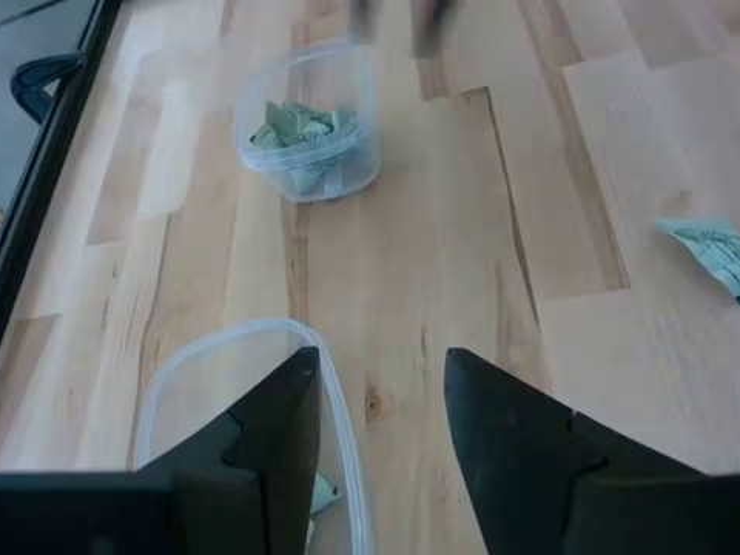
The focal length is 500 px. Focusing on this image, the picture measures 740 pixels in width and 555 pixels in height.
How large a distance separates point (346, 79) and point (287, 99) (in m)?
0.047

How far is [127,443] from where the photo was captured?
0.273 meters

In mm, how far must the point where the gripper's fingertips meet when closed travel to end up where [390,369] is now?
146

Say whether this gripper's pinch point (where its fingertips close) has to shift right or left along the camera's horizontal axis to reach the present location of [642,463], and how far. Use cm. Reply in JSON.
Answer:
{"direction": "right", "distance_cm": 2.9}

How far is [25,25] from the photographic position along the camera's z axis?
2582 millimetres

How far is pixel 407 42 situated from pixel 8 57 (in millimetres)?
2983

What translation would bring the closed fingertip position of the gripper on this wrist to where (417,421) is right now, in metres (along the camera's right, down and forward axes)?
(0.019, 0.048, 0.127)

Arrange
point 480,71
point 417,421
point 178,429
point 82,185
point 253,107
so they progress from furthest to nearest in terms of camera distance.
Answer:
point 82,185, point 253,107, point 480,71, point 178,429, point 417,421

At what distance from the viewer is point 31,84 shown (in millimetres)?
455

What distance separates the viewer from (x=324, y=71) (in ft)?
1.241

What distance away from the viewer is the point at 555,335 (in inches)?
9.40

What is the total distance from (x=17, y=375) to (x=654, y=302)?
38.1cm

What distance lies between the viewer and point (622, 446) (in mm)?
66

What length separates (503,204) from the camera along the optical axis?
28.0cm

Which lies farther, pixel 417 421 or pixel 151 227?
pixel 151 227

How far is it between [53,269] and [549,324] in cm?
34.5

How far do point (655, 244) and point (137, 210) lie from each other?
334mm

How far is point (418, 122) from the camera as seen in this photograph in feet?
1.071

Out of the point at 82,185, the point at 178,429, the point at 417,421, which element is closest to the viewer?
the point at 417,421

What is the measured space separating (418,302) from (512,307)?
47 millimetres

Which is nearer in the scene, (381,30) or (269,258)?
(269,258)

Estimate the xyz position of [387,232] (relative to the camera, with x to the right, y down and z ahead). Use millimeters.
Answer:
(10, -26, 292)

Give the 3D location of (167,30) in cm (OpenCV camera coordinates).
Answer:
(-19.7, -24.0, 47.2)

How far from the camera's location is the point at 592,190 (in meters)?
0.269

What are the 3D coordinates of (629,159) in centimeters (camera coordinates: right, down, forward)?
(13.7, -6.2, 27.2)

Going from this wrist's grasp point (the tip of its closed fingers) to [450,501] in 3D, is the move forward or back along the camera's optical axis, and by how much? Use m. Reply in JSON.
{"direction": "forward", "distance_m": 0.107}
